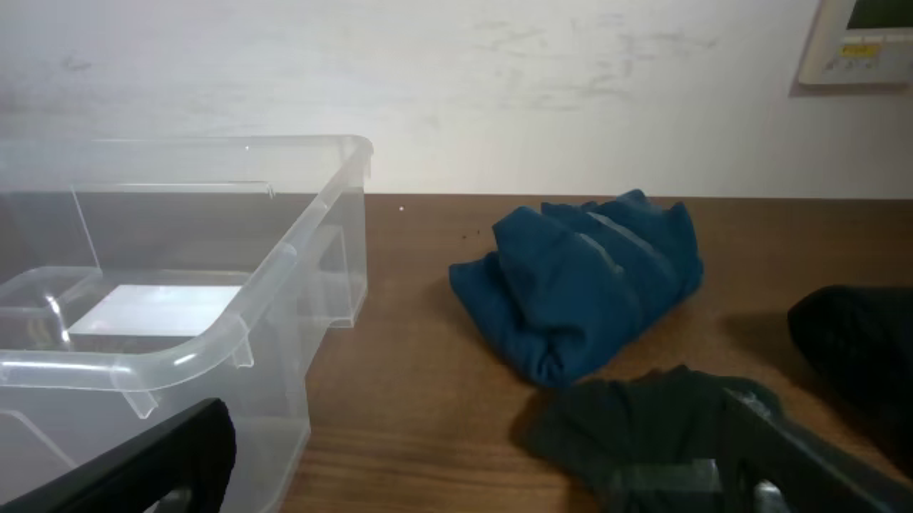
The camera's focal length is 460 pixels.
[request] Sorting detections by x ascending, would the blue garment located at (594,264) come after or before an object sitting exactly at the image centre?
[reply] after
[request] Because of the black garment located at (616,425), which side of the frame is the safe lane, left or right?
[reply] left
